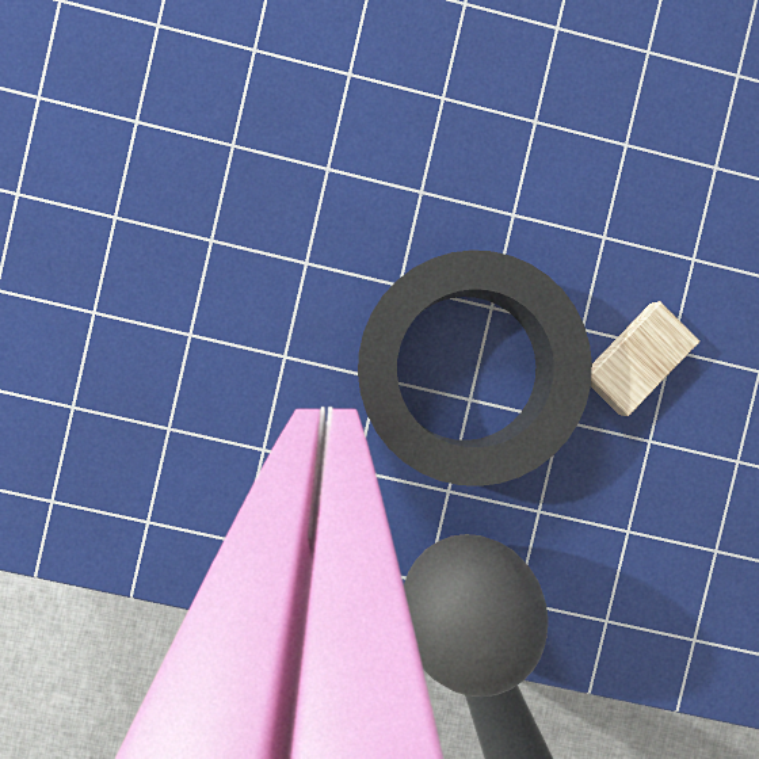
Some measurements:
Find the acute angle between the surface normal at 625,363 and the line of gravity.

Approximately 0°.

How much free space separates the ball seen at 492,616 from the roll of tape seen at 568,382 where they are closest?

Approximately 0.023 metres.

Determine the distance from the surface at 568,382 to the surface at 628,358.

Approximately 0.042 metres.

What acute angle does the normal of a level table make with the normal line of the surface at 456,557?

Approximately 70°.

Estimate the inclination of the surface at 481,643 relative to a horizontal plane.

Approximately 9°.

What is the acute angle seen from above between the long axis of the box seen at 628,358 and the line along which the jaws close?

Approximately 47°.

